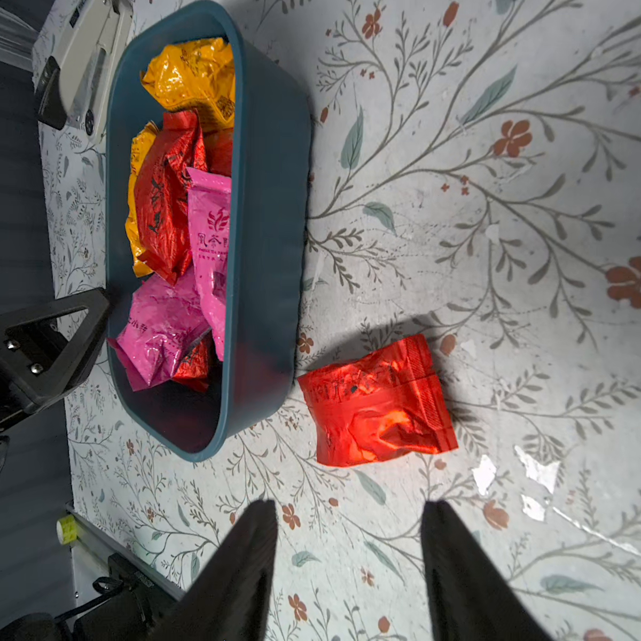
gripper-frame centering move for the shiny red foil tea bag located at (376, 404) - right 0.011 meters, then down 0.033 meters
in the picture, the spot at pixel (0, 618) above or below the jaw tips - below
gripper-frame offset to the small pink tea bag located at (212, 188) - left 0.088 meters, then up 0.054 meters, then forward 0.167 meters
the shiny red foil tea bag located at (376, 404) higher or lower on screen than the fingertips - higher
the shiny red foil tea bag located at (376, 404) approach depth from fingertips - 0.083 meters
